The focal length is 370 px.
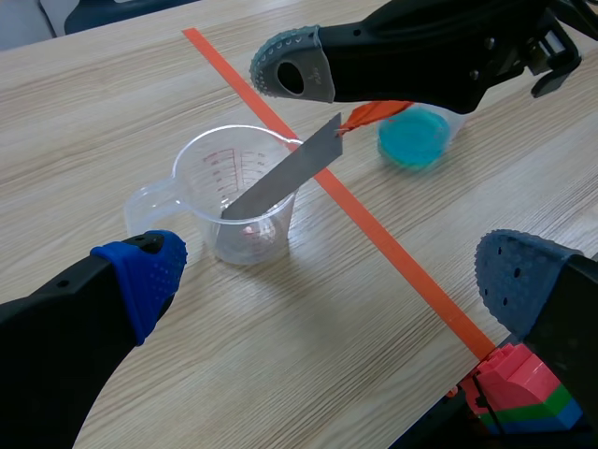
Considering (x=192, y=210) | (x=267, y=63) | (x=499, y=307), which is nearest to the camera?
(x=499, y=307)

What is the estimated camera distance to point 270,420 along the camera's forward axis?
265mm

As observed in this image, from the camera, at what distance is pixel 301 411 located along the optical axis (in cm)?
27.0

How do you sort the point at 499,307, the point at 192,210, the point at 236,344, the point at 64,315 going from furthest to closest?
the point at 236,344 > the point at 192,210 > the point at 499,307 > the point at 64,315

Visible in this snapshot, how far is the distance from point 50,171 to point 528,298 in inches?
16.47

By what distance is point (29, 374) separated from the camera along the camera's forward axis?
0.214ft

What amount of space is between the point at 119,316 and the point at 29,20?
1236mm

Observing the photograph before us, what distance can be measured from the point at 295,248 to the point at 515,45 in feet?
0.808

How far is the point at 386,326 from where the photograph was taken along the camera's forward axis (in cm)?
30.7

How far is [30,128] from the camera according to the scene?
390 millimetres

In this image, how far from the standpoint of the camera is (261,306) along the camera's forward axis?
0.309m

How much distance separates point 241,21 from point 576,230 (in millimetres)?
498

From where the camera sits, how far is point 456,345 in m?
0.303

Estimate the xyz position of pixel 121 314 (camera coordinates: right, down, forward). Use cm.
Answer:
(-4.4, 2.0, 8.8)

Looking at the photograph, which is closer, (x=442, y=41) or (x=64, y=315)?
(x=64, y=315)

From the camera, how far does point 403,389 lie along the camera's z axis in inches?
11.13

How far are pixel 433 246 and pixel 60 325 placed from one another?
32.9 centimetres

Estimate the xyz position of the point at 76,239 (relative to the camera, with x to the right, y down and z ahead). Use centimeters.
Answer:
(-20.3, 0.8, 32.8)

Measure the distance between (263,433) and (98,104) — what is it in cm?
38.7

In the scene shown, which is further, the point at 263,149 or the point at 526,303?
the point at 263,149

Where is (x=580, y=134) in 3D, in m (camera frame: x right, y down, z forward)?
(0.345, -0.120, 0.449)

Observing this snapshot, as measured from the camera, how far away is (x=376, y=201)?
373mm

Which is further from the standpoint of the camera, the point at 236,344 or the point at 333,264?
the point at 333,264
